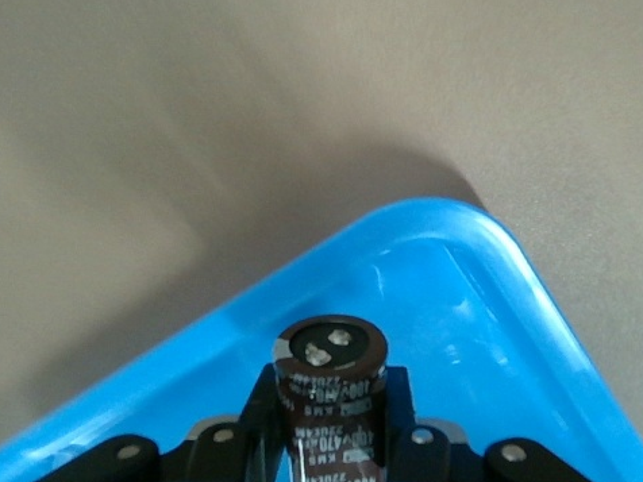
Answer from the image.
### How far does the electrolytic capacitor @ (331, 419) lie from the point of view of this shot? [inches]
5.2

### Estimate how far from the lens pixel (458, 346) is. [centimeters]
21.6

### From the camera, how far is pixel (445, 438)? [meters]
0.119

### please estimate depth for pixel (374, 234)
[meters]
0.169

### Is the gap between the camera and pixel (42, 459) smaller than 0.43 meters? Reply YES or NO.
YES

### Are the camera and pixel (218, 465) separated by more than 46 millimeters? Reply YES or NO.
YES

